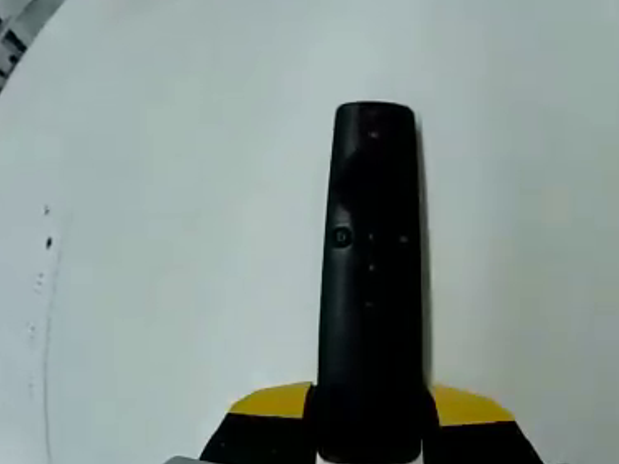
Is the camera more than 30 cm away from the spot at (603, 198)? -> no
